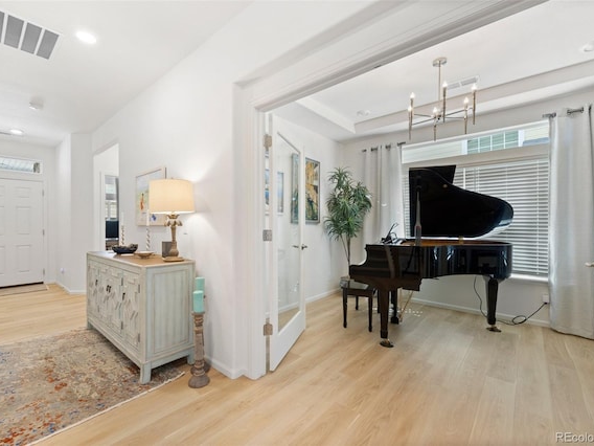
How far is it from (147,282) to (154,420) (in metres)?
0.87

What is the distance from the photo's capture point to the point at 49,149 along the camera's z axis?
5.46 meters

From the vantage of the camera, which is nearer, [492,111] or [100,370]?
[100,370]

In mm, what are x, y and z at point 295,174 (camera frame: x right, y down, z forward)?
(-22, -516, 2962)

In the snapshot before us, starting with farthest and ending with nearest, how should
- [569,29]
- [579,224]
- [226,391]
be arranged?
1. [579,224]
2. [569,29]
3. [226,391]

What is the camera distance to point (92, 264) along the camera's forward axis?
2903mm

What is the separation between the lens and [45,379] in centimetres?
205

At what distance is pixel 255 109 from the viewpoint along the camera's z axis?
7.12 ft

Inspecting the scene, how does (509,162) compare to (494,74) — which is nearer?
(494,74)

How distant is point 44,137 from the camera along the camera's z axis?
4844mm

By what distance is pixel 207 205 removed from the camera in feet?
7.82

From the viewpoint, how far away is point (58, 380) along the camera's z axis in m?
2.04

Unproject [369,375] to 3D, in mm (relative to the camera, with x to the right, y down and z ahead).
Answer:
(569, 1199, 2218)

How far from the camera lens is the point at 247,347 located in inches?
85.2

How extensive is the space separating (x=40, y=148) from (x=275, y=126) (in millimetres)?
5744

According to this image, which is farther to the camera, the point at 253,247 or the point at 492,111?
the point at 492,111

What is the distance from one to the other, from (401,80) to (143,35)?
2.62 m

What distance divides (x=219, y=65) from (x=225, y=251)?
5.01 ft

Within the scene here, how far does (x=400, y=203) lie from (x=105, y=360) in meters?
4.09

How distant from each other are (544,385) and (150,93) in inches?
177

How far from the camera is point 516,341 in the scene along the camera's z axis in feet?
9.51

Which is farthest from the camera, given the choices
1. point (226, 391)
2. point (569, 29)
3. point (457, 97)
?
point (457, 97)

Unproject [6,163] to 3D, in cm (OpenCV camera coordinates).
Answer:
(-539, -110, 501)
